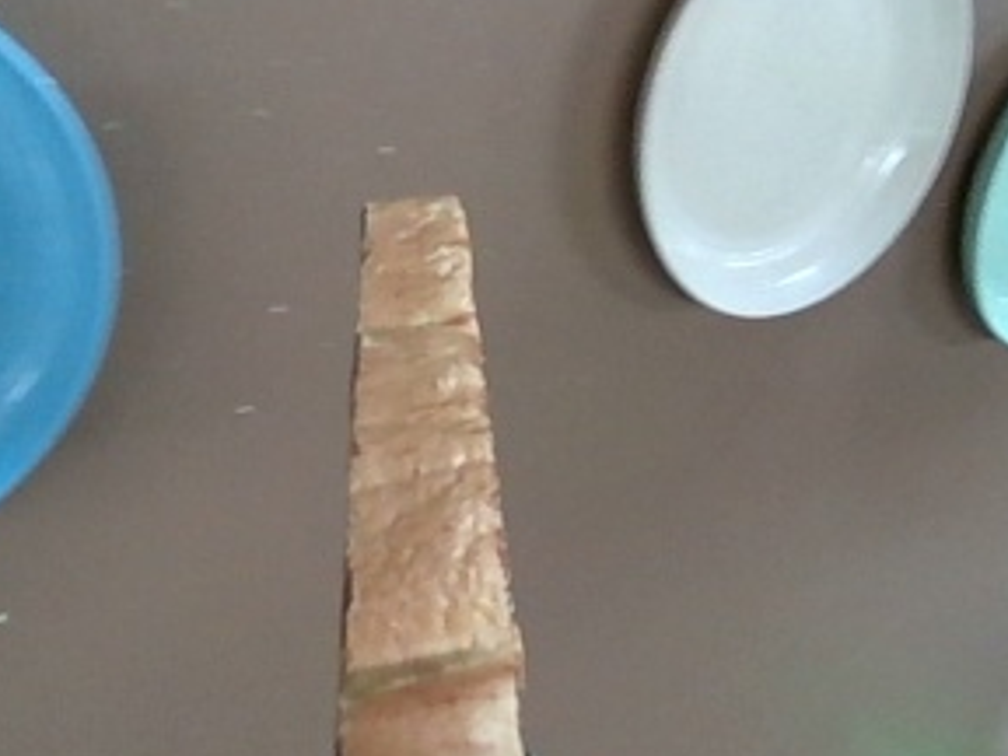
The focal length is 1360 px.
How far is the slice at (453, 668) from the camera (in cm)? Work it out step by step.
Real size: about 1.7 cm
Endpoints: (344, 668), (519, 668)
Apparent size = 519 - 344 = 175 px
Distance from the camera = focal length * real size / apparent size = 1360 * 1.7 / 175 = 13.2 cm
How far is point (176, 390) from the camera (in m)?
0.49
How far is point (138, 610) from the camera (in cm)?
52.3
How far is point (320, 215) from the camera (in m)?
0.50
